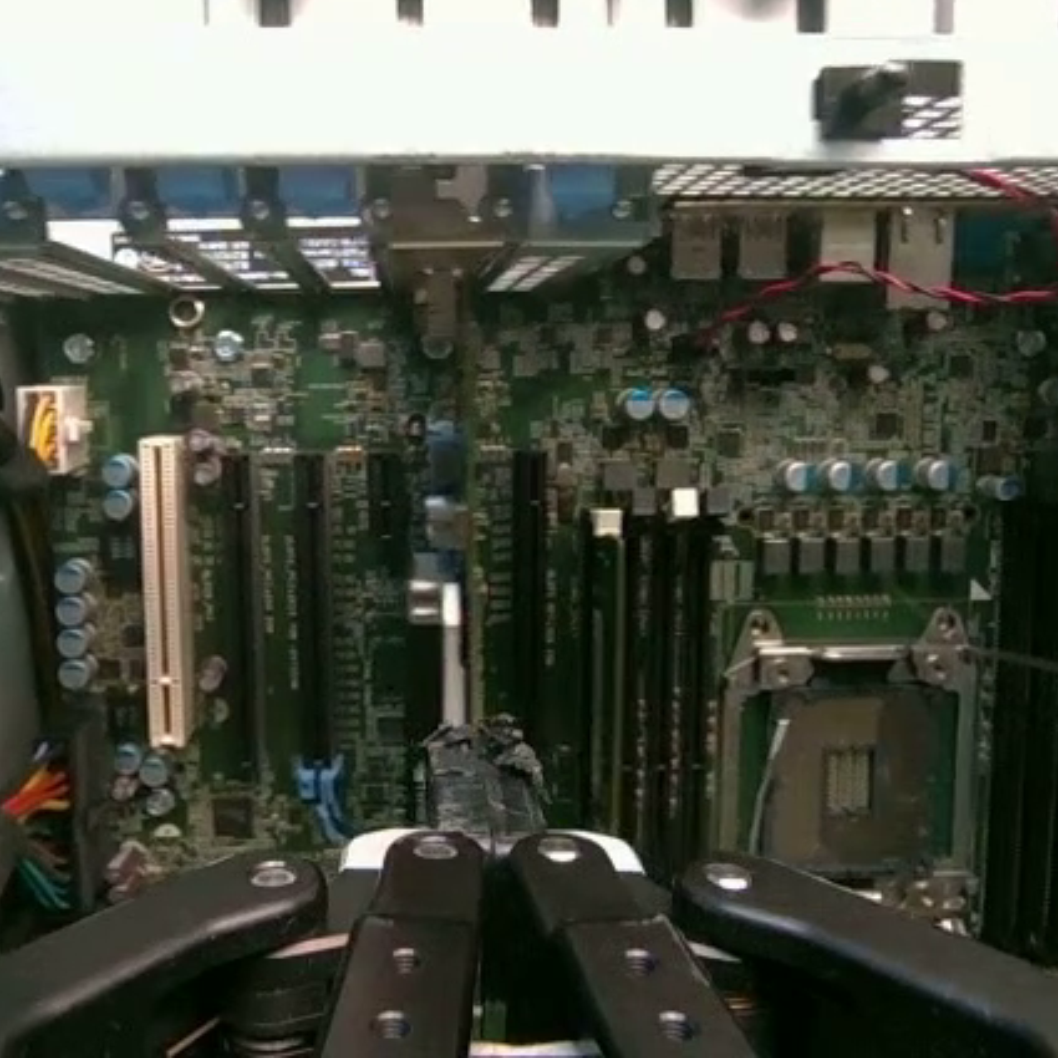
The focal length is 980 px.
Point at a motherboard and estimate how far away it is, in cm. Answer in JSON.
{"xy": [663, 521], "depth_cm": 27.4}
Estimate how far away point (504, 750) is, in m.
0.162
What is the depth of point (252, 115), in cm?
12.3
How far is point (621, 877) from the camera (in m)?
0.106
